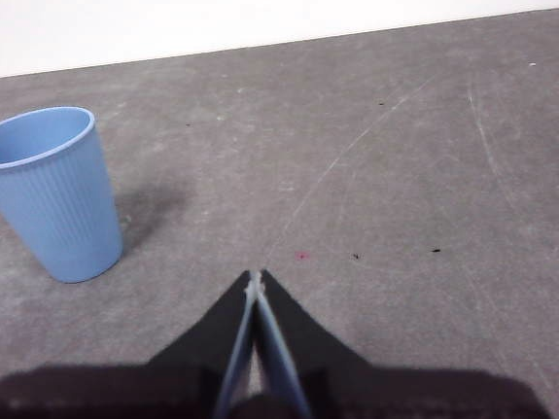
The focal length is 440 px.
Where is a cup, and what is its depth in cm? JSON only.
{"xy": [35, 161], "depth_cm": 24.5}
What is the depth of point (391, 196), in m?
0.350
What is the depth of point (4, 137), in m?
0.292
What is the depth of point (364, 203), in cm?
34.8
